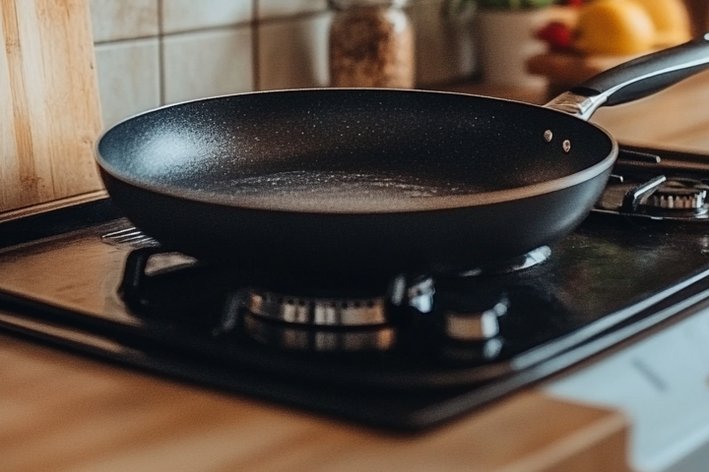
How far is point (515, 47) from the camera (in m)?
1.642
